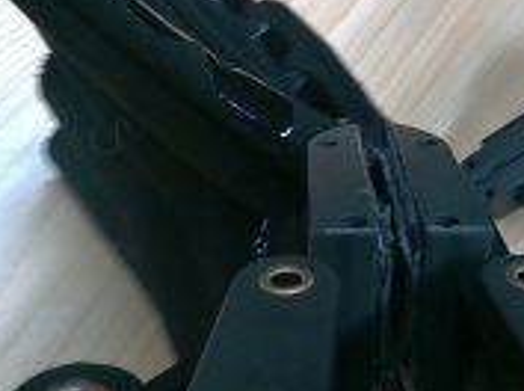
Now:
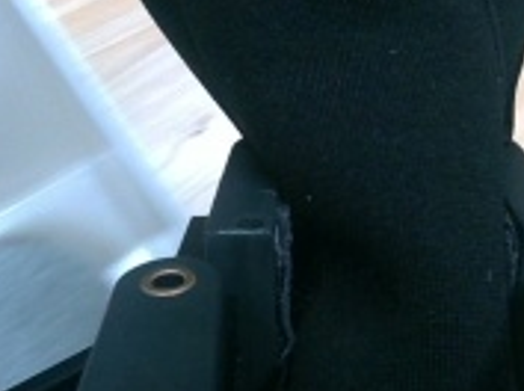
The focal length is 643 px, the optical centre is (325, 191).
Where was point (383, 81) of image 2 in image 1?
moved
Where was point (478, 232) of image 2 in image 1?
moved
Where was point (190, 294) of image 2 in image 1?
on the gripper
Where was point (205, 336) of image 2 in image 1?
on the gripper
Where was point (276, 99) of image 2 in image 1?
moved
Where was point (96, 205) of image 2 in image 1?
out of view
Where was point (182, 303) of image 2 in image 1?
on the gripper
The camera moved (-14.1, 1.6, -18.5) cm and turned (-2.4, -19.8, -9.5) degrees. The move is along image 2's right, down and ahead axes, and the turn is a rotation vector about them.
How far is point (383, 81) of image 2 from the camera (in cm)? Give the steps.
In image 1: it moved, so can't triangulate
Depth by eye: about 8.4 cm
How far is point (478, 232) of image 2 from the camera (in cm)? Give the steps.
In image 1: it moved, so can't triangulate
Depth by eye: about 8.4 cm
